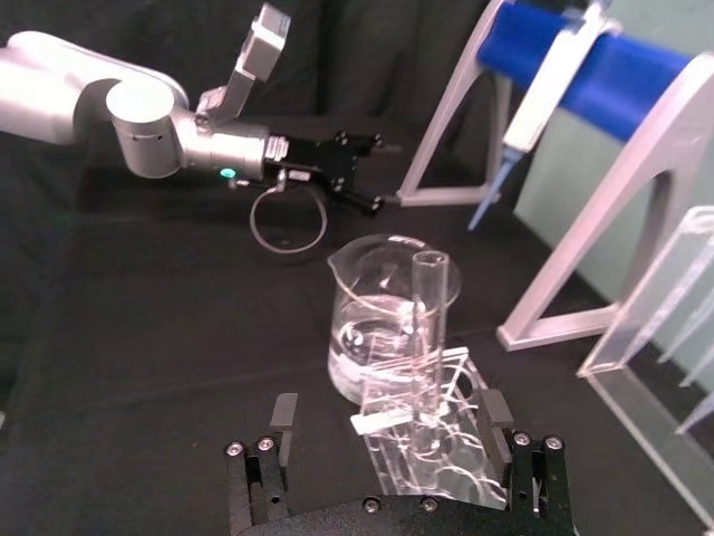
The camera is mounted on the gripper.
Query: Along the viewing direction, how far away is point (x=61, y=97) (inches)? Format: JSON
Result: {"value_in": 15.9}
Query: depth from camera for point (x=262, y=452)
Report lengths in inches. Format: JSON
Result: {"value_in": 5.3}
Query: Please give distance of point (x=565, y=336) from point (x=20, y=59). Report lengths in inches. Format: JSON
Result: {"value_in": 23.2}
Query: How far back from the lens is point (x=581, y=185) (inches)? Format: JSON
Result: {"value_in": 34.9}
Query: From where this photo was taken, how far away is point (x=23, y=412) (inches)? Format: JSON
Result: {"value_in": 12.9}
